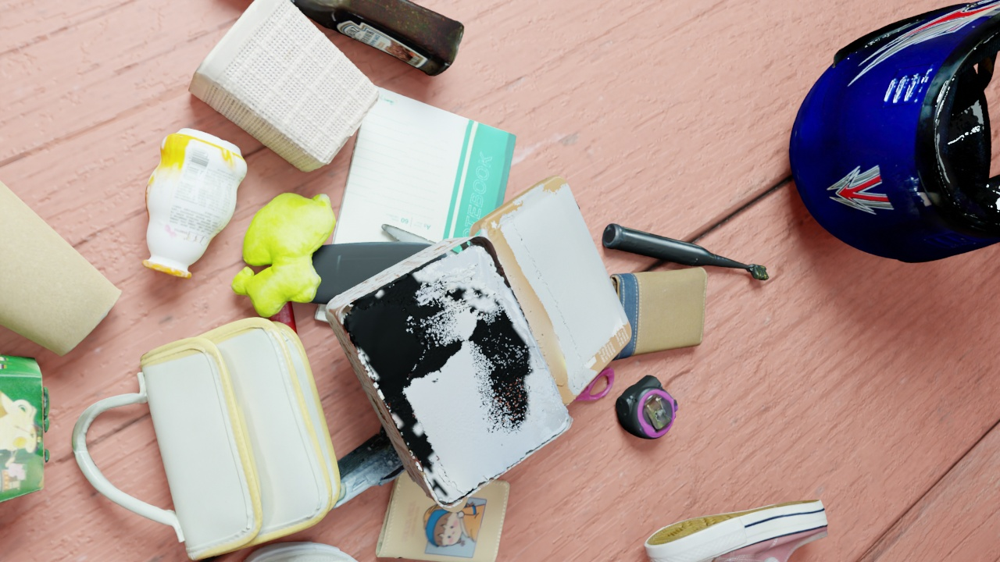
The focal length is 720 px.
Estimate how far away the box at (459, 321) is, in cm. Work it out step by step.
Endpoints: (371, 405), (608, 272)
Actual size ≈ 22.6 cm
Size in pixels = √((608 − 371)² + (405 − 272)²) = 272 px
Depth = focal length × actual size ÷ size in pixels = 720 × 22.6 ÷ 272 = 59.8 cm
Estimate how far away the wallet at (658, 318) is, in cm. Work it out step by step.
Endpoints: (611, 276), (707, 276)
Actual size ≈ 9.9 cm
Size in pixels = 707 − 611 = 96 px
Depth = focal length × actual size ÷ size in pixels = 720 × 9.9 ÷ 96 = 74.2 cm
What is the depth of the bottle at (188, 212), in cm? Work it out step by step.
Endpoints: (211, 135), (166, 273)
Actual size ≈ 11.0 cm
Size in pixels = √((211 − 166)² + (273 − 135)²) = 145 px
Depth = focal length × actual size ÷ size in pixels = 720 × 11.0 ÷ 145 = 54.6 cm
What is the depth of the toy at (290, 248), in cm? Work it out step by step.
Endpoints: (299, 195), (267, 318)
Actual size ≈ 10.2 cm
Size in pixels = √((299 − 267)² + (318 − 195)²) = 127 px
Depth = focal length × actual size ÷ size in pixels = 720 × 10.2 ÷ 127 = 57.8 cm
